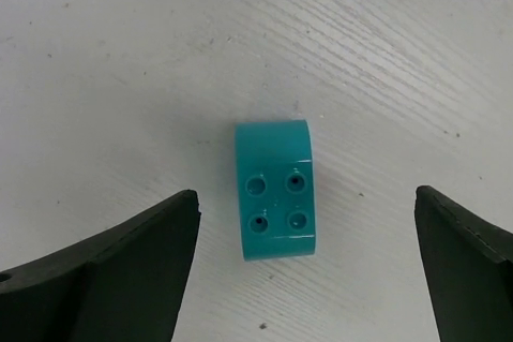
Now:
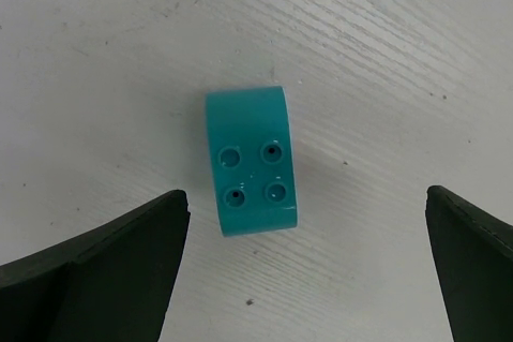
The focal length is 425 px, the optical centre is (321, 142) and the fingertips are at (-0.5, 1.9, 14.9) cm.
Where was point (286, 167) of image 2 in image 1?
[308, 197]
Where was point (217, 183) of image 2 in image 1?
[243, 210]
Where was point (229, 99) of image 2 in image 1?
[257, 130]
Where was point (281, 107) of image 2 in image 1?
[305, 140]
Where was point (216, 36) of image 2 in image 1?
[246, 71]
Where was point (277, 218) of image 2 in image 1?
[296, 245]
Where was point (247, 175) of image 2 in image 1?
[271, 203]
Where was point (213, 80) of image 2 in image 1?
[241, 112]
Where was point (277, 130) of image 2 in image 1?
[301, 161]
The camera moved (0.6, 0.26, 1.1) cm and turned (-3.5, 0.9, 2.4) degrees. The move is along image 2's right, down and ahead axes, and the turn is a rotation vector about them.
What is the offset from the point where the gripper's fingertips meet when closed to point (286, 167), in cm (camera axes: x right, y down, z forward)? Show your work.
In image 1: (308, 197)
Lens distortion: small
Corrected for the turn = (308, 197) rotated by (3.5, -0.9, -2.4) degrees = (303, 171)
Disparity in x = 303 − 286 = 17 px
Pixels from centre = 303 − 321 = -18 px
Depth = (focal length × move right − pixels from centre × move ahead) / disparity = (425 × 0.6 − (-18) × 1.1) / 17 = (255 − (-19.8)) / 17 = 274.8 / 17 = 16.2 cm
Right of the camera = (x − centre x) × depth / focal length = (286 − 321) × 16.2 / 425 = -1.3 cm
Down from the camera = (y − centre y) × depth / focal length = (167 − 142) × 16.2 / 425 = 1.0 cm
From the fingertips = (right, down, depth) − fingertips = (-1.3, 1.0, 16.2) − (-0.5, 1.9, 14.9) = (-0.8, -0.9, 1.3) cm
Between the fingers? no
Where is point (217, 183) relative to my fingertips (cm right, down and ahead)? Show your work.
In image 1: (243, 210)
Lens distortion: small
Corrected for the turn = (243, 210) rotated by (3.5, -0.9, -2.4) degrees = (239, 187)
Disparity in x = 239 − 217 = 22 px
Pixels from centre = 239 − 321 = -82 px
Depth = (focal length × move right − pixels from centre × move ahead) / disparity = (425 × 0.6 − (-82) × 1.1) / 22 = (255 − (-90.2)) / 22 = 345.2 / 22 = 15.7 cm
Right of the camera = (x − centre x) × depth / focal length = (217 − 321) × 15.7 / 425 = -3.8 cm
Down from the camera = (y − centre y) × depth / focal length = (183 − 142) × 15.7 / 425 = 1.5 cm
From the fingertips = (right, down, depth) − fingertips = (-3.8, 1.5, 15.7) − (-0.5, 1.9, 14.9) = (-3.3, -0.4, 0.8) cm
Between the fingers? maybe
